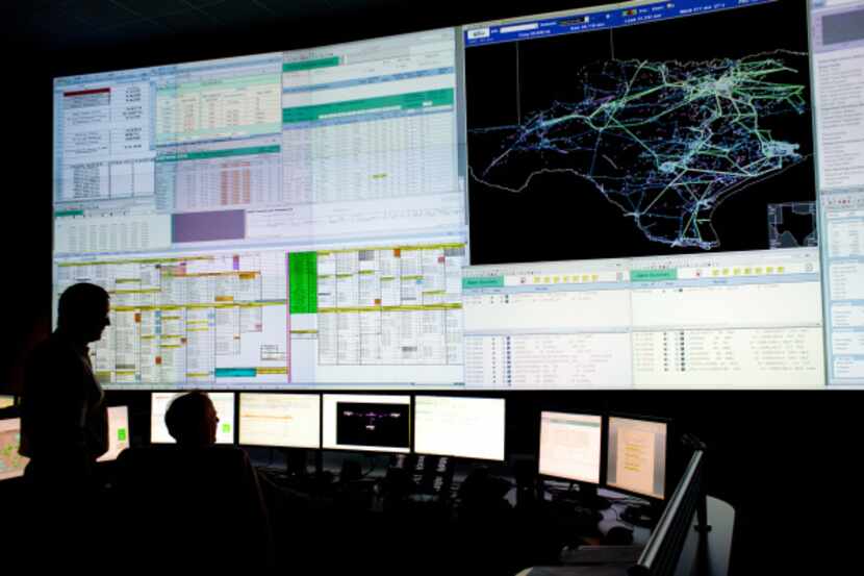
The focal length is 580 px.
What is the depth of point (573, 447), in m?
2.266
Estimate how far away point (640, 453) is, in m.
2.062
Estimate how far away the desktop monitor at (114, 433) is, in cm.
301.2
